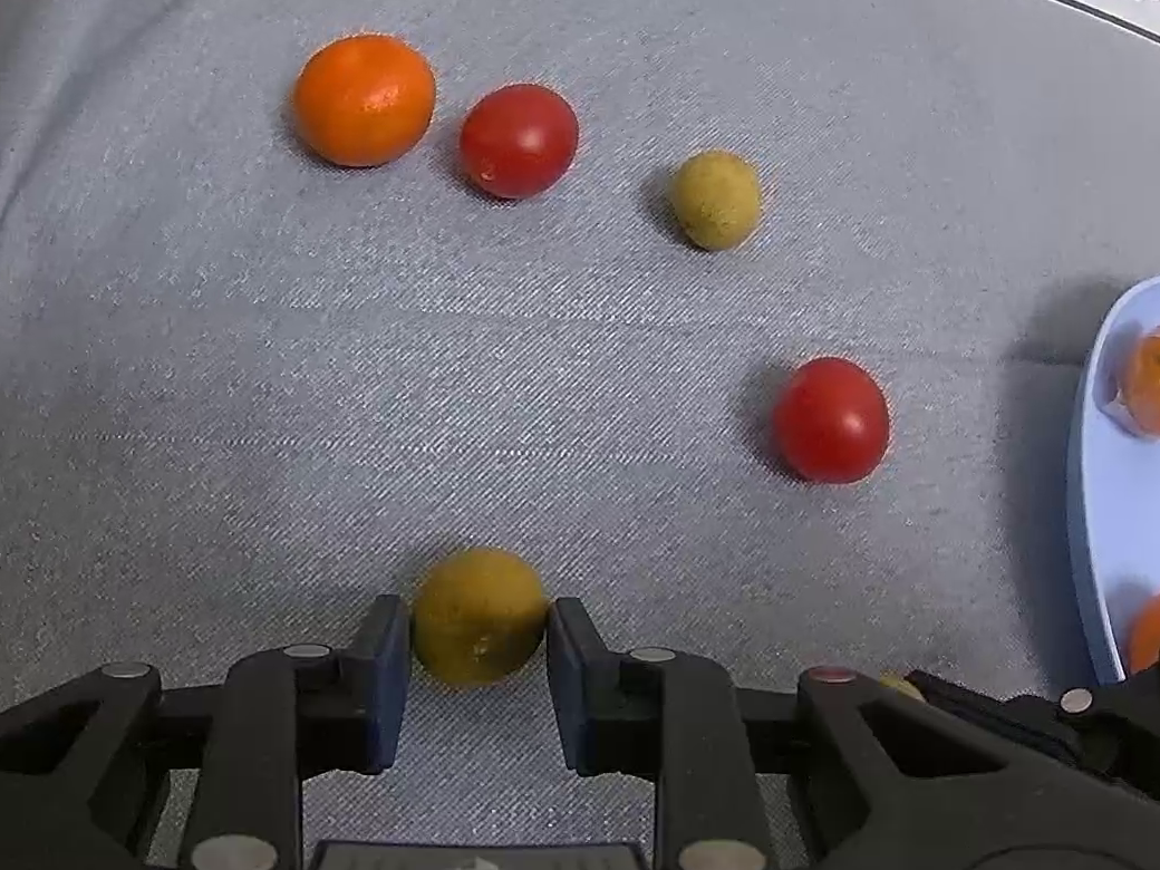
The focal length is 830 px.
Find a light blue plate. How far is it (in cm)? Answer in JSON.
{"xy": [1159, 513], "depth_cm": 21.0}
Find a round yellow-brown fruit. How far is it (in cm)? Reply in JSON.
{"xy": [477, 614], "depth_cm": 15.8}
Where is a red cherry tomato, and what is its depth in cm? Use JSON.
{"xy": [520, 135], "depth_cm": 21.0}
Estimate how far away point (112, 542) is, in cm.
18.2
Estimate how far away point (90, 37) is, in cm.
24.3
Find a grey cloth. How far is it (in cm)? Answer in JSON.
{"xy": [12, 367], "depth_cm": 19.6}
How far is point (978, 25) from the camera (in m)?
0.288
